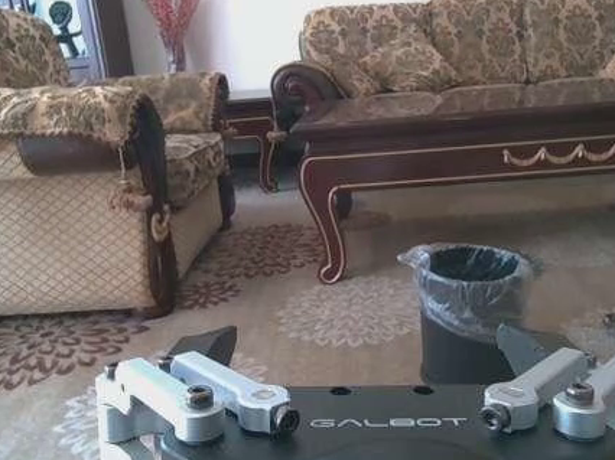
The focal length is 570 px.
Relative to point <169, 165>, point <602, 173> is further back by 2.7 feet.
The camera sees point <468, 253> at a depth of 4.2 feet.
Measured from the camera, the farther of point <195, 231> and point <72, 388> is point <195, 231>.
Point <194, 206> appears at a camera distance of 6.6 feet.
